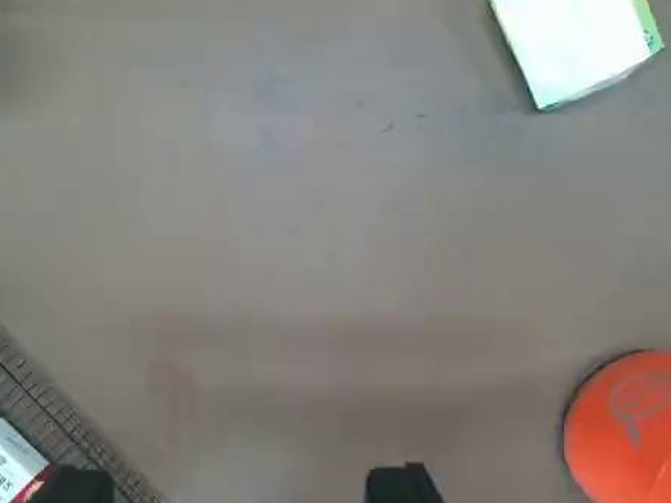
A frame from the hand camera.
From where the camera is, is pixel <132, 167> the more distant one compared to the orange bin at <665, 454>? Yep.
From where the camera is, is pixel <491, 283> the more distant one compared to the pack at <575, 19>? Yep.
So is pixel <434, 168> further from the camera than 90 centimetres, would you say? Nope.
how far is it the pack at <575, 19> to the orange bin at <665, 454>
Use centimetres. 37.1
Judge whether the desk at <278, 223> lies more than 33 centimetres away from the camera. Yep.
